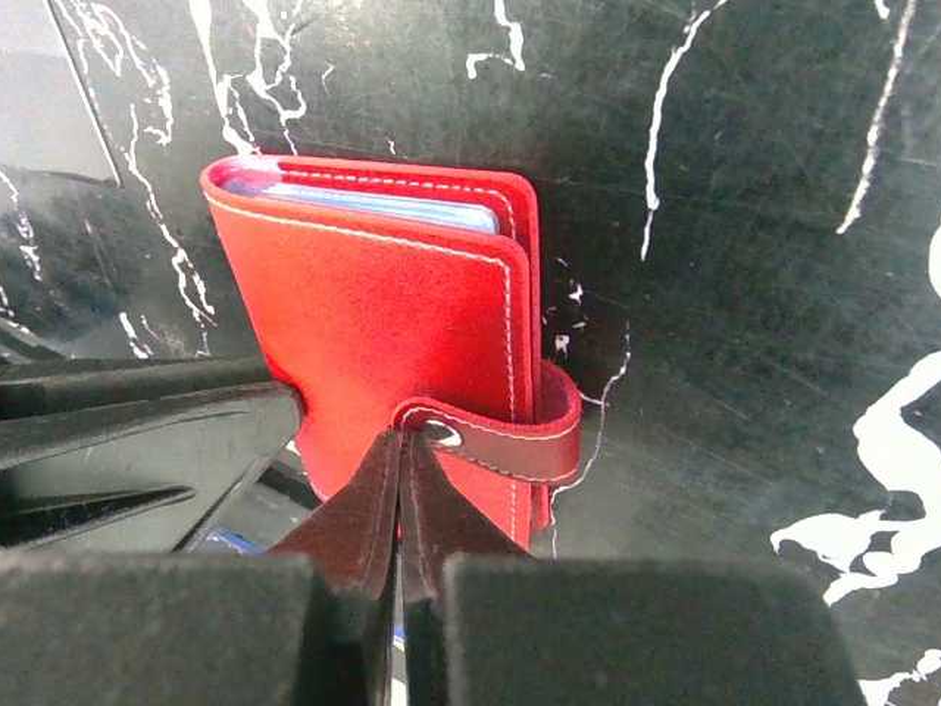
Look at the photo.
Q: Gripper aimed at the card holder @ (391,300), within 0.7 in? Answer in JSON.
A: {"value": false}
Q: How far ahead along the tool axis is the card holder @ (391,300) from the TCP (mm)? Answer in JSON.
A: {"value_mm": 10}
